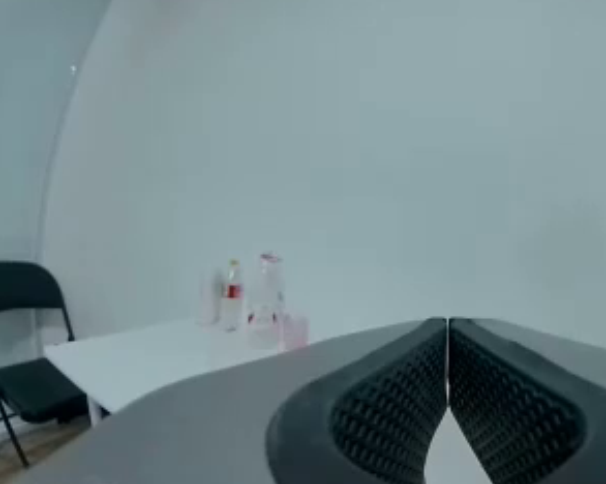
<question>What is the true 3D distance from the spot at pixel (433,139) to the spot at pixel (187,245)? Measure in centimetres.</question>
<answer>105.6</answer>
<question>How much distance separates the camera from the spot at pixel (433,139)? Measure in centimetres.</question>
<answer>92.9</answer>
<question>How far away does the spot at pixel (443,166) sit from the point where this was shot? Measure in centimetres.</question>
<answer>91.5</answer>
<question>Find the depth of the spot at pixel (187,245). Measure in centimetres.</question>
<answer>138.3</answer>
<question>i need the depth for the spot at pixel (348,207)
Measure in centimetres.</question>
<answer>106.7</answer>
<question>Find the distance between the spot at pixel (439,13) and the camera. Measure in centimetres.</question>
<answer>90.6</answer>
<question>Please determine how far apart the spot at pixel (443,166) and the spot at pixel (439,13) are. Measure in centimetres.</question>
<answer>63.5</answer>
